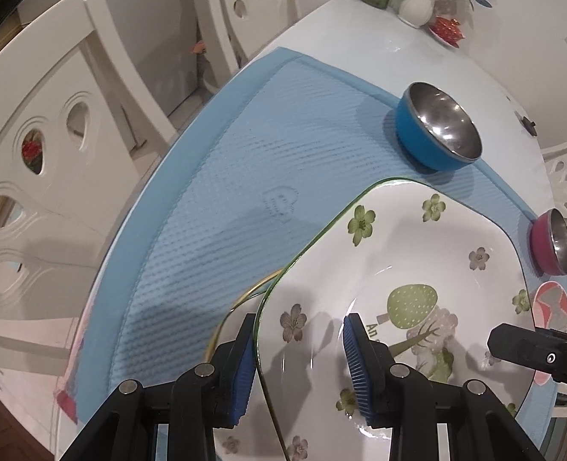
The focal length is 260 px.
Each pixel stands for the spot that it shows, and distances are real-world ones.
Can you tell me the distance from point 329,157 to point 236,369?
0.689ft

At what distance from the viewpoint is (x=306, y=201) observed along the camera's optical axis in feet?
0.723

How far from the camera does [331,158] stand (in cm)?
24.2

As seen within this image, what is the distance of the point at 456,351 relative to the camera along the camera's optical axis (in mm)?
128

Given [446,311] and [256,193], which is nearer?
[446,311]

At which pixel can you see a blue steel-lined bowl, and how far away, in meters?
[438,126], 0.266 meters

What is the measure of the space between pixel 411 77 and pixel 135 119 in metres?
0.428

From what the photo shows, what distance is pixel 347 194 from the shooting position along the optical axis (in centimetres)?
23.1

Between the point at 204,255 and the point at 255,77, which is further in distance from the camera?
the point at 255,77

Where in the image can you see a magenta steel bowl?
[553, 241]

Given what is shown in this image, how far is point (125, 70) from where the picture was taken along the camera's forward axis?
7.98 inches

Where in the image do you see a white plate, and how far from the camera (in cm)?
[411,267], 14.1 cm

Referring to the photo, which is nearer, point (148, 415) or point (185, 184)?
point (148, 415)

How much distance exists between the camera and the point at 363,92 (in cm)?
29.2

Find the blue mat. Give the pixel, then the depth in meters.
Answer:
(240, 181), 0.215 meters

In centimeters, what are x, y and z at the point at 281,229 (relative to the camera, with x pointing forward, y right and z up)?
(20.7, -0.2, 0.1)

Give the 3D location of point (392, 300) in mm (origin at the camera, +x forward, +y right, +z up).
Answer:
(135, 62, -39)

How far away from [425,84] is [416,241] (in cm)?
22.6

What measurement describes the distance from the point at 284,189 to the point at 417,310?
14.2 cm

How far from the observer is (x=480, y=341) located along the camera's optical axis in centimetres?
12.9

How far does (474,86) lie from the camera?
1.492ft
